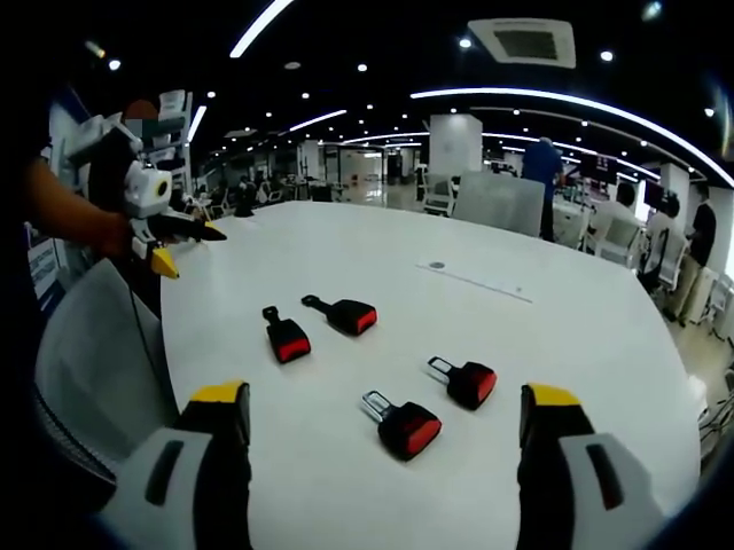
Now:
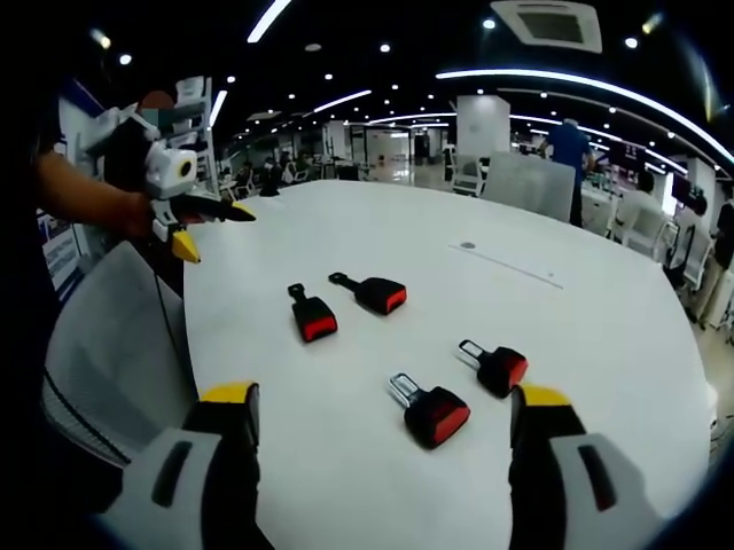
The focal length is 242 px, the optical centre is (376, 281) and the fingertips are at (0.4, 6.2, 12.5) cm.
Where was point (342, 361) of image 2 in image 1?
[316, 381]
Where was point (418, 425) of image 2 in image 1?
[391, 439]
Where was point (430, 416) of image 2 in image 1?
[403, 429]
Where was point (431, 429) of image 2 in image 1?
[405, 442]
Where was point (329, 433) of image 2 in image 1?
[307, 449]
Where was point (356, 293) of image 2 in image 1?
[327, 315]
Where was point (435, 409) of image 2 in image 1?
[407, 423]
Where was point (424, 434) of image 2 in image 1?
[398, 447]
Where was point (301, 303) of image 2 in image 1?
[275, 325]
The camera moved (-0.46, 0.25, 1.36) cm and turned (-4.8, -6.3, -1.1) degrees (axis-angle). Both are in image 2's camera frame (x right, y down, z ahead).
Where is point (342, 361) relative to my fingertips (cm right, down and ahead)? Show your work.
In image 1: (316, 381)
Lens distortion: small
With the camera's turn undone = (316, 381) rotated by (4.8, 6.3, 1.1) degrees = (343, 355)
Shift in y = 355 - 361 = -6 px, too small to triangulate
Estimated depth ~ 27.3 cm
Right of the camera ~ -4.0 cm
Down from the camera ~ 9.5 cm
Offset = (right, down, depth) - fingertips = (-4.0, 9.5, 27.3) - (0.4, 6.2, 12.5) = (-4.4, 3.3, 14.8) cm
Between the fingers? no
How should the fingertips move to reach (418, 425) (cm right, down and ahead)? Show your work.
In image 1: (391, 439)
Lens distortion: too large to triangulate
Estimated depth ~ 18.0 cm
Right of the camera ~ 3.6 cm
Down from the camera ~ 12.5 cm
Offset = (right, down, depth) - fingertips = (3.6, 12.5, 18.0) - (0.4, 6.2, 12.5) = (3.2, 6.3, 5.5) cm
Between the fingers? no
